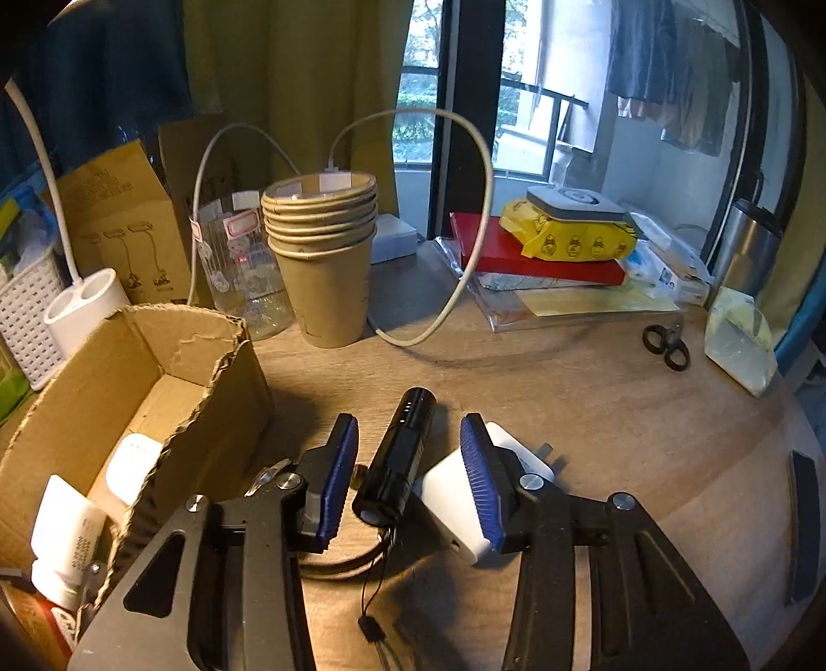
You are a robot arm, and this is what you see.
### For my lab report, what is the width of the black flashlight at 382,495?
1.9 centimetres

### depth from camera for the black flashlight at 382,495
10.8 centimetres

### Please give distance of the black flashlight at 382,495 from the white charger at 443,488.
3.2 centimetres

